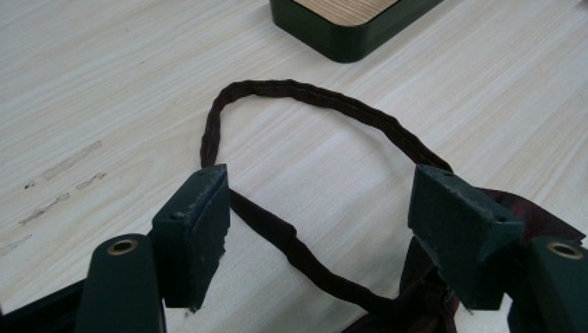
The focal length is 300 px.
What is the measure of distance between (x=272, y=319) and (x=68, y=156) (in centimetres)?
16.9

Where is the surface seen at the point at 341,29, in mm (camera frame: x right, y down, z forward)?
(32, -92, 201)

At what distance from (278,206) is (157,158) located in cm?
8.5

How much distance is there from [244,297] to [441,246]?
0.098m

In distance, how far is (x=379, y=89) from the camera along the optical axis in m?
0.209

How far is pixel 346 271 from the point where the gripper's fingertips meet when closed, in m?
0.058

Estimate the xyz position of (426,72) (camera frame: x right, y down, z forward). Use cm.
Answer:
(9.5, -6.7, 21.4)

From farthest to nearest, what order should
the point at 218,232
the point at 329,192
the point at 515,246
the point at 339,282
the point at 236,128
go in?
1. the point at 236,128
2. the point at 329,192
3. the point at 339,282
4. the point at 218,232
5. the point at 515,246

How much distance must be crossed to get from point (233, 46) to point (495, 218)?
8.95 inches

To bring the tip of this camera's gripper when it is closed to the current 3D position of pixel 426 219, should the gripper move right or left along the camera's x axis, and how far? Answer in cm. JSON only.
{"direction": "right", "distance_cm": 3.1}

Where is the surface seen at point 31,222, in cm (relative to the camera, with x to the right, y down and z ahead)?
(-15.2, 3.2, 17.3)

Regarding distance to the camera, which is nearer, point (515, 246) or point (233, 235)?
point (515, 246)

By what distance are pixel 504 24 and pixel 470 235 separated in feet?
0.802

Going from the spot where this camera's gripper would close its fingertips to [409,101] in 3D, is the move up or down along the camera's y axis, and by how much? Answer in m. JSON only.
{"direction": "up", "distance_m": 0.051}

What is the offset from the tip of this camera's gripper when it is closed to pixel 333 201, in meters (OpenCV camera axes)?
(0.012, 0.012, 0.054)

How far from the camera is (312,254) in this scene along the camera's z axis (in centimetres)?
15.0

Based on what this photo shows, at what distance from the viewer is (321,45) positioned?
0.224 m

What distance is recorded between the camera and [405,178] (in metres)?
0.172

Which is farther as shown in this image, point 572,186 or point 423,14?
point 423,14

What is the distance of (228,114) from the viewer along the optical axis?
205mm

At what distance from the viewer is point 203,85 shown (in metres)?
0.222

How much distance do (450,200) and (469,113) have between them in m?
0.142

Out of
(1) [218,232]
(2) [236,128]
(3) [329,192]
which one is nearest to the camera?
(1) [218,232]

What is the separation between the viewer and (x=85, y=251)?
16.2cm

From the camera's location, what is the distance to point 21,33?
10.73 inches

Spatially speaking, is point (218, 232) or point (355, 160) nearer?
point (218, 232)

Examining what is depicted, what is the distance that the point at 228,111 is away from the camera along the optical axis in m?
0.207
